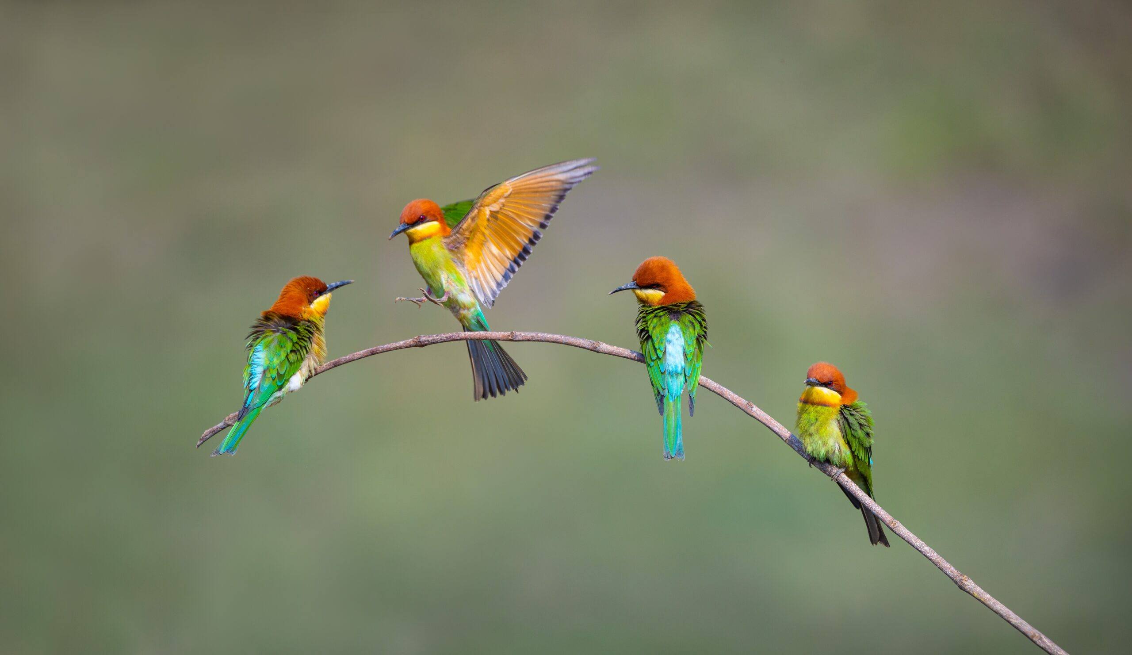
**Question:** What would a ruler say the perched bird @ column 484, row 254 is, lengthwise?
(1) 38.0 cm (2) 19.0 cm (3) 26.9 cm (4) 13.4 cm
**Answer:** 2

